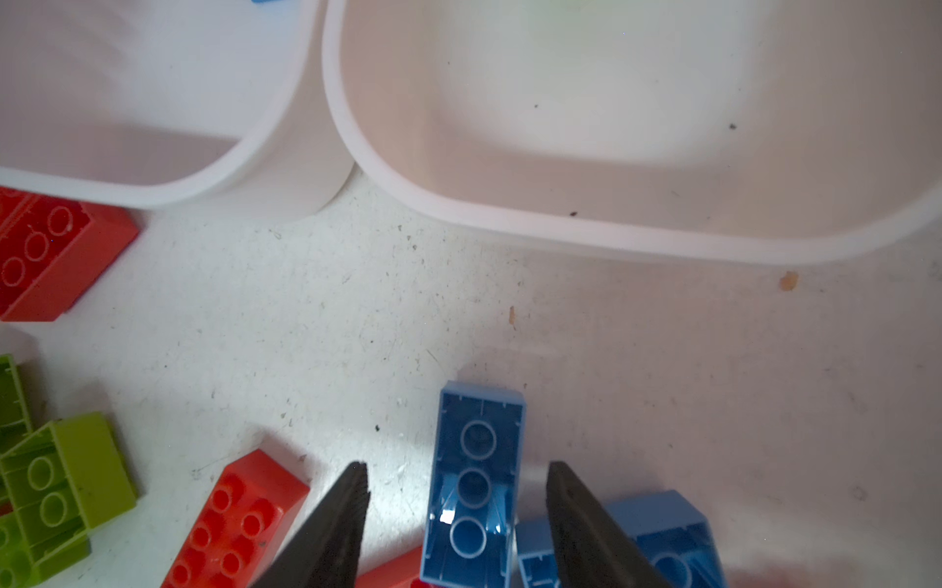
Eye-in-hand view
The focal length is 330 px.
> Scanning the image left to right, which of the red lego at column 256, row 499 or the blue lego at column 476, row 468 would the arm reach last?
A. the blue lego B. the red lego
A
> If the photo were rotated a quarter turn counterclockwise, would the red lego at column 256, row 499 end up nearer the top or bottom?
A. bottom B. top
A
